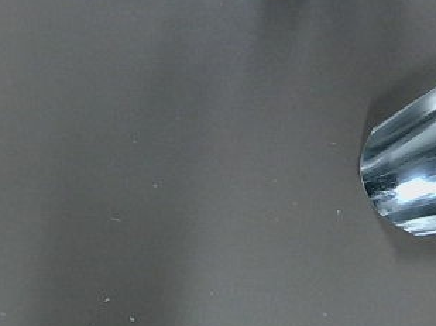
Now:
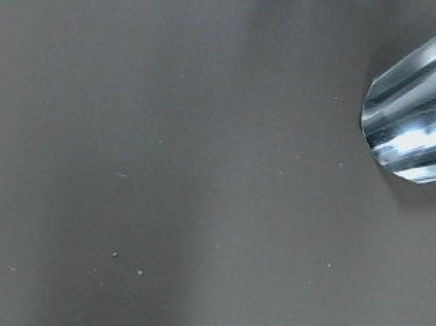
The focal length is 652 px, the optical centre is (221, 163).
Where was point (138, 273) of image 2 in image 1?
[131, 319]
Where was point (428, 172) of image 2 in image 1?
[427, 224]
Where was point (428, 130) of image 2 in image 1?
[429, 180]
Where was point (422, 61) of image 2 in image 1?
[425, 109]
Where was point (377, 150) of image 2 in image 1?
[376, 199]
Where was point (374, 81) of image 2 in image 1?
[375, 128]
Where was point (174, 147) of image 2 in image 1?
[169, 191]
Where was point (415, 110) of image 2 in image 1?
[416, 158]
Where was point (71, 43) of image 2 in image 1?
[65, 82]
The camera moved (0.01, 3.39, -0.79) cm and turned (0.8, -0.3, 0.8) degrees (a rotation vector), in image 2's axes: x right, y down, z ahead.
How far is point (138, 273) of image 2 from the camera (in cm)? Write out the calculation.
In image 1: (131, 319)
Lens distortion: small
With the camera's turn undone = (131, 319) rotated by (-0.8, 0.3, -0.8) degrees = (136, 330)
Parallax in y = 330 − 273 = 57 px
Pixels from centre = 330 − 163 = 167 px
Depth = (focal length × move down − pixels from centre × move ahead) / parallax = (652 × 3.39 − 167 × (-0.79)) / 57 = (2210.28 − (-131.93)) / 57 = 2342.21 / 57 = 41.1 cm
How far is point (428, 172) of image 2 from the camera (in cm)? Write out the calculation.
In image 1: (427, 224)
Lens distortion: small
With the camera's turn undone = (427, 224) rotated by (-0.8, 0.3, -0.8) degrees = (432, 230)
Parallax in y = 230 − 172 = 58 px
Pixels from centre = 230 − 163 = 67 px
Depth = (focal length × move down − pixels from centre × move ahead) / parallax = (652 × 3.39 − 67 × (-0.79)) / 58 = (2210.28 − (-52.93)) / 58 = 2263.21 / 58 = 39.0 cm
